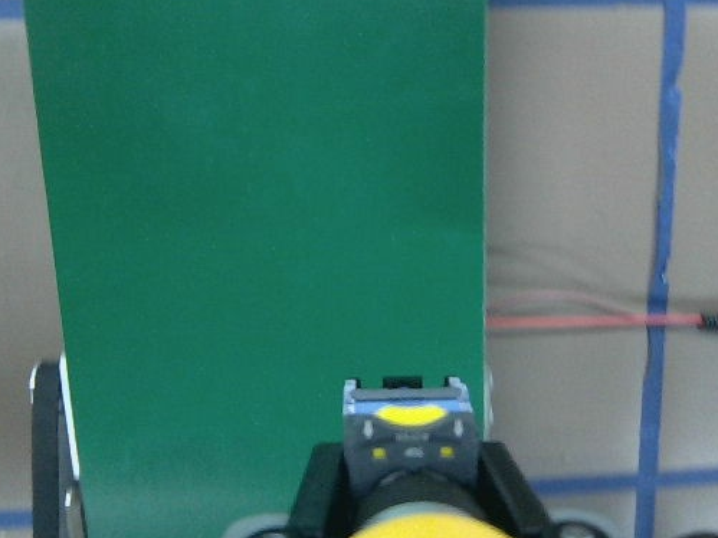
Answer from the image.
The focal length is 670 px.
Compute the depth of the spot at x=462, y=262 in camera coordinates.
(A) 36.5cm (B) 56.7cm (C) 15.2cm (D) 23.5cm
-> D
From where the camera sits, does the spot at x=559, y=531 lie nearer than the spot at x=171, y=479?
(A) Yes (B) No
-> A
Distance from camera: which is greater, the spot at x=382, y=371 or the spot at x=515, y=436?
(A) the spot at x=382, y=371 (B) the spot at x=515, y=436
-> B
